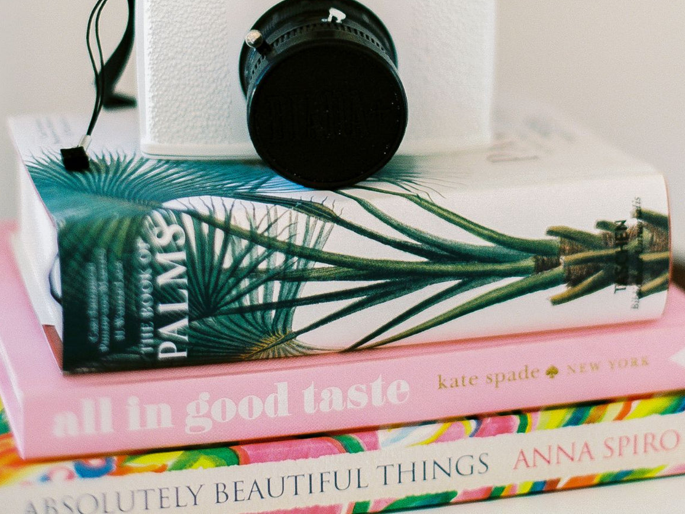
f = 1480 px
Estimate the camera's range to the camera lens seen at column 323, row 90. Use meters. 0.478 meters.
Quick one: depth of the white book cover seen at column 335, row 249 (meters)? 0.476 meters.
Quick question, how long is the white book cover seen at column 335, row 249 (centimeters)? 21.2 centimeters.
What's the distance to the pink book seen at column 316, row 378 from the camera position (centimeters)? 47.7 centimeters.
